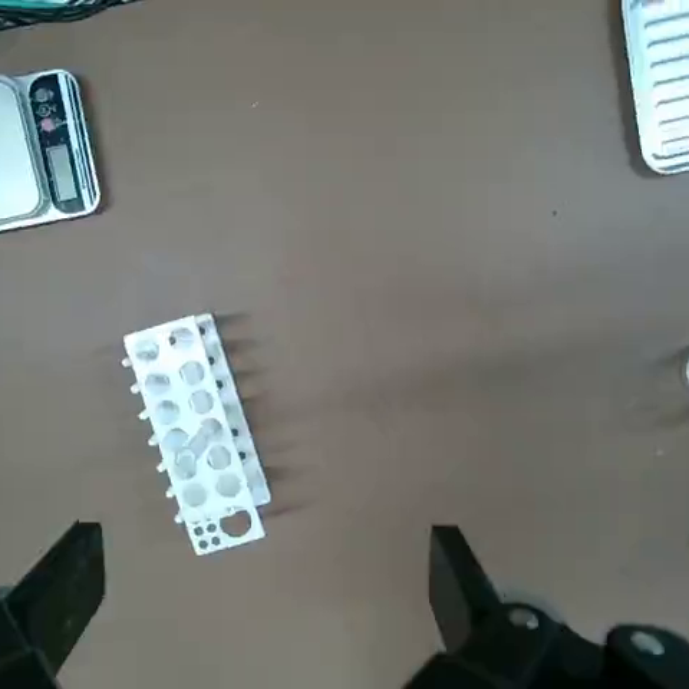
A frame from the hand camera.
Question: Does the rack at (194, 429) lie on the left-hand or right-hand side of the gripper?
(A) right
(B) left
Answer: (B) left

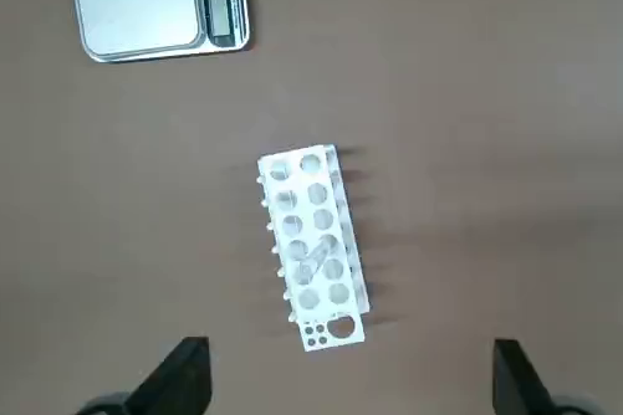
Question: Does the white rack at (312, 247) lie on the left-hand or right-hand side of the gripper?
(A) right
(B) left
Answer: (B) left

